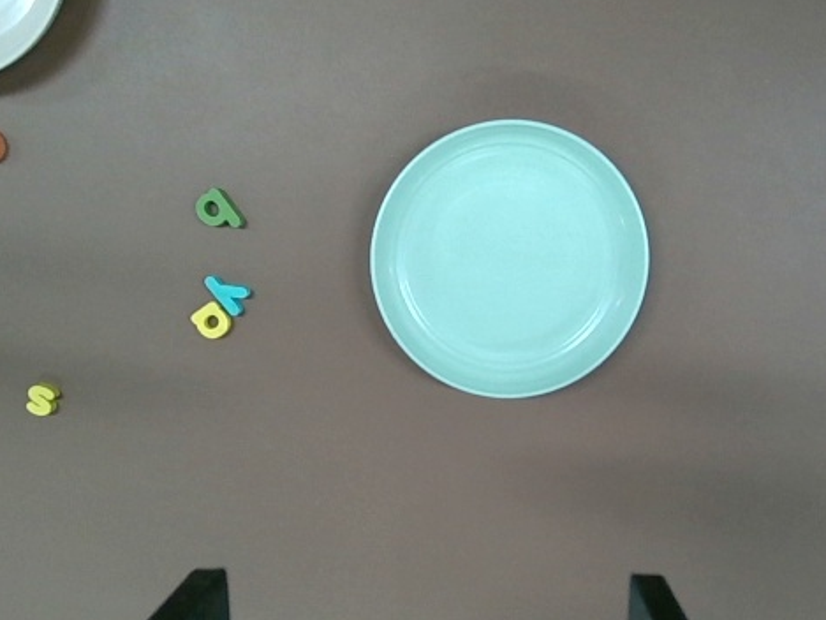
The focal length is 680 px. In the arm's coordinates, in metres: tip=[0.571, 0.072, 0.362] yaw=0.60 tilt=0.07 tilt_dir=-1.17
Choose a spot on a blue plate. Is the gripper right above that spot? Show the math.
Blue plate: at (508, 249)
Where the gripper would land: (467, 333)
Gap right in the image ~ 0.032 m
Gap up in the image ~ 0.062 m
Image right, in the arm's axes = (cos(yaw), sin(yaw)) = (cos(0.60), sin(0.60)) = (0.825, 0.565)
Image up, in the arm's axes = (-sin(yaw), cos(yaw)) = (-0.565, 0.825)
Move = gap right * image right + gap up * image up = 0.032 * (0.825, 0.565) + 0.062 * (-0.565, 0.825) = (-0.009, 0.069) m
Goal = tip + move = (0.571, 0.072) + (-0.009, 0.069) = (0.562, 0.141) m
Distance to move = sqrt((-0.009)**2 + 0.069**2) = 0.070 m
Lined up (within 0.02 m)? 0.070 >= 0.02, so no
